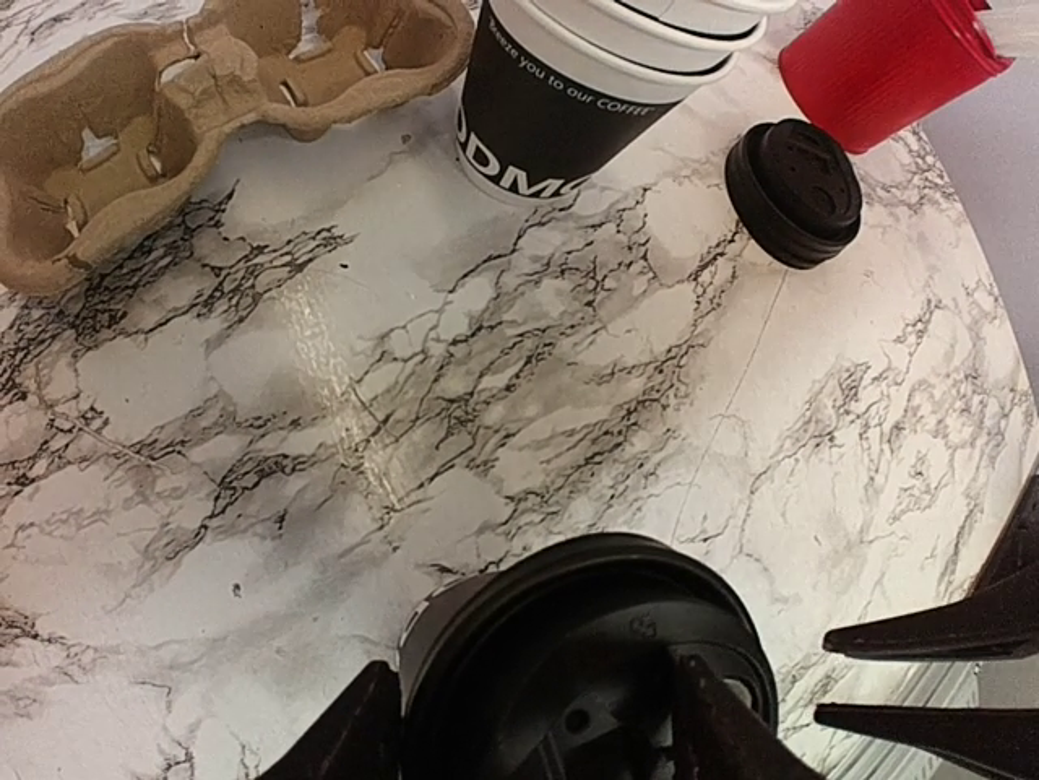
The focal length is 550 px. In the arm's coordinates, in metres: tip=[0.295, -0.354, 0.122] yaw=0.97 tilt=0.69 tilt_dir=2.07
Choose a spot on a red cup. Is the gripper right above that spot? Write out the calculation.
Red cup: pixel (879, 64)
Spot straight below the gripper: (534, 686)
Gap right in the image ≈ 0.263 m
Gap up in the image ≈ 0.297 m
Image right, in the arm's axes = (cos(yaw), sin(yaw)) = (cos(0.97), sin(0.97)) = (0.565, 0.825)
Image up, in the arm's axes = (-sin(yaw), cos(yaw)) = (-0.825, 0.565)
Move = gap right × image right + gap up × image up = 0.263 × (0.565, 0.825) + 0.297 × (-0.825, 0.565) = (-0.096, 0.385) m
Goal = tip + move = (0.295, -0.354) + (-0.096, 0.385) = (0.199, 0.031) m
Length of the move = √((-0.096)² + 0.385²) = 0.397 m
Lined up (within 0.02 m)? 0.397 ≥ 0.02, so no
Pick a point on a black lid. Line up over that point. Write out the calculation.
Black lid: pixel (796, 194)
Spot straight below the gripper: (534, 686)
Gap right in the image ≈ 0.180 m
Gap up in the image ≈ 0.185 m
Image right, in the arm's axes = (cos(yaw), sin(yaw)) = (cos(0.97), sin(0.97)) = (0.565, 0.825)
Image up, in the arm's axes = (-sin(yaw), cos(yaw)) = (-0.825, 0.565)
Move = gap right × image right + gap up × image up = 0.180 × (0.565, 0.825) + 0.185 × (-0.825, 0.565) = (-0.051, 0.253) m
Goal = tip + move = (0.295, -0.354) + (-0.051, 0.253) = (0.244, -0.101) m
Length of the move = √((-0.051)² + 0.253²) = 0.258 m
Lined up before moving (within 0.02 m)? 0.258 ≥ 0.02, so no
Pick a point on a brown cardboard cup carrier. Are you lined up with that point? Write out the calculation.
Brown cardboard cup carrier: pixel (120, 122)
Spot straight below the gripper: (534, 686)
Gap right in the image ≈ -0.149 m
Gap up in the image ≈ 0.189 m
Image right, in the arm's axes = (cos(yaw), sin(yaw)) = (cos(0.97), sin(0.97)) = (0.565, 0.825)
Image up, in the arm's axes = (-sin(yaw), cos(yaw)) = (-0.825, 0.565)
Move = gap right × image right + gap up × image up = -0.149 × (0.565, 0.825) + 0.189 × (-0.825, 0.565) = (-0.240, -0.016) m
Goal = tip + move = (0.295, -0.354) + (-0.240, -0.016) = (0.055, -0.370) m
Length of the move = √((-0.240)² + (-0.016)²) = 0.241 m
Lined up (within 0.02 m)? 0.241 ≥ 0.02, so no
